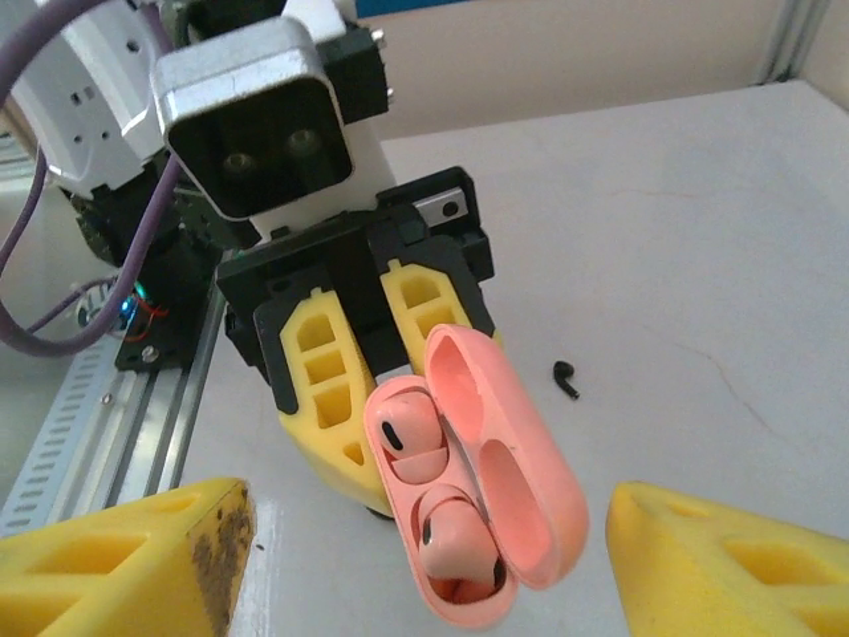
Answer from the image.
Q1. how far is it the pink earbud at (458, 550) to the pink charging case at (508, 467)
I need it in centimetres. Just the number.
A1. 1.9

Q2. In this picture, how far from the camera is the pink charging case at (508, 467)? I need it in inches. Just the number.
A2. 4.3

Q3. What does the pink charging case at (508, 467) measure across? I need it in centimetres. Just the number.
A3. 3.9

